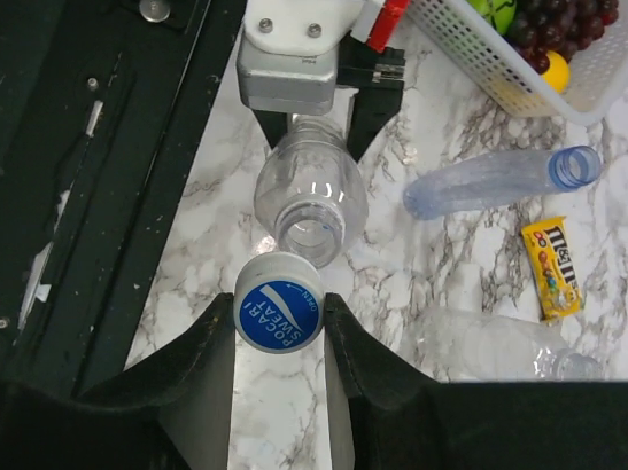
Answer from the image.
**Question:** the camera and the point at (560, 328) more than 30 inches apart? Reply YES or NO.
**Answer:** NO

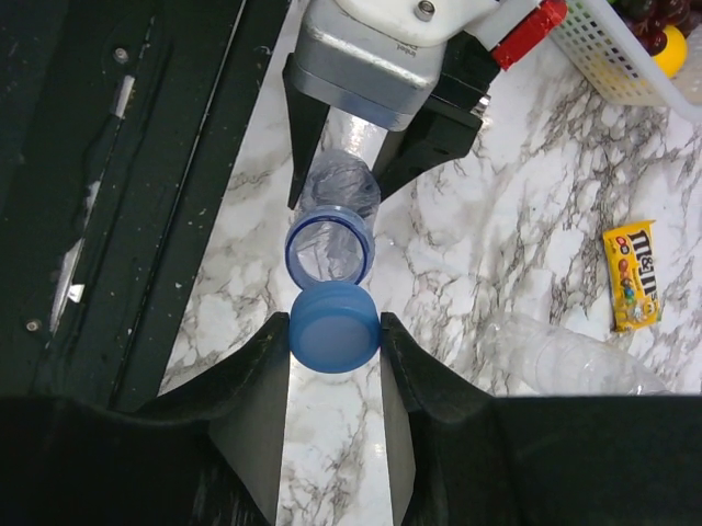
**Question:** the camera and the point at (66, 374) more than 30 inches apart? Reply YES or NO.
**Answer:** NO

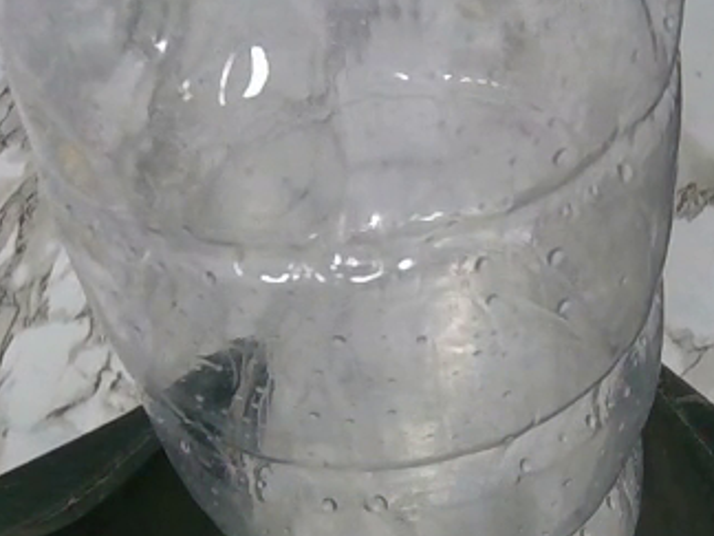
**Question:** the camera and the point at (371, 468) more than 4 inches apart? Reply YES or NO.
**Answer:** NO

